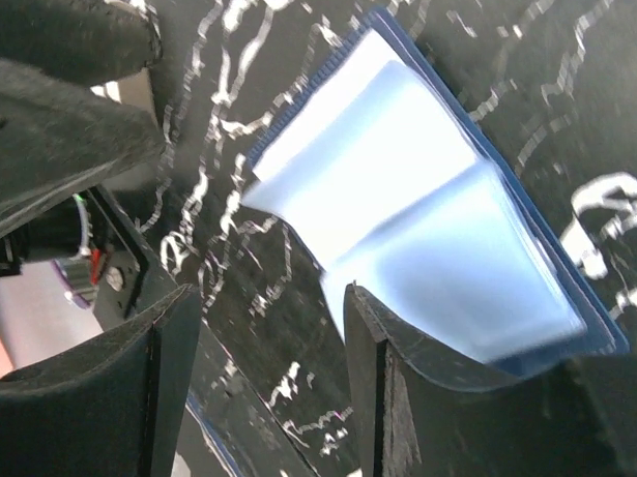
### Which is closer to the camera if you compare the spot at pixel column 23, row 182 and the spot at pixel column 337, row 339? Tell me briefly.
The spot at pixel column 23, row 182 is closest.

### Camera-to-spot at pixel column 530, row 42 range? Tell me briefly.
The depth is 16.7 cm.

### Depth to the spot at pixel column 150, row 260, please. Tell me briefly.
About 35.7 cm.

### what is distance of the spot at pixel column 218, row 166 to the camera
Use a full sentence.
The spot at pixel column 218, row 166 sits about 28.6 cm away.

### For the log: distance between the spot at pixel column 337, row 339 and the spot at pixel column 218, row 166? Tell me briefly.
~13.3 cm

